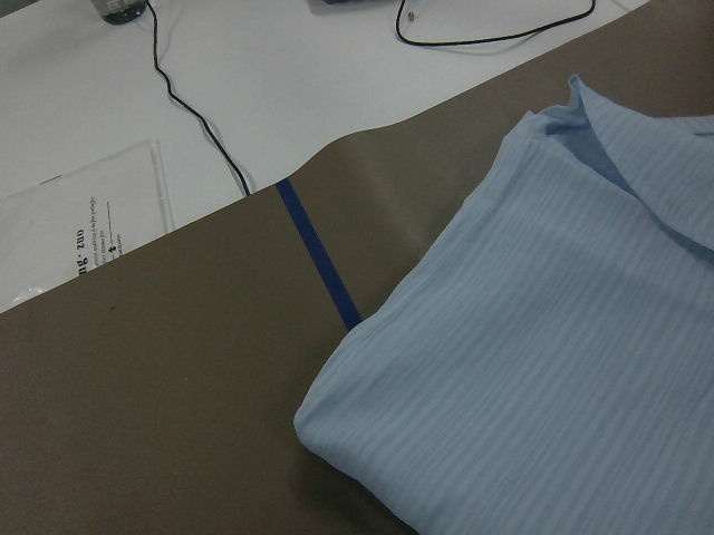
foreground pick, the surface at (578, 135) vs the surface at (484, 439) - The surface at (484, 439).
distance camera to the surface at (351, 338) - 0.270 metres.
sensor-to-surface at (50, 461) distance - 0.289 metres.
lens-to-surface at (405, 415) distance - 0.248 metres.
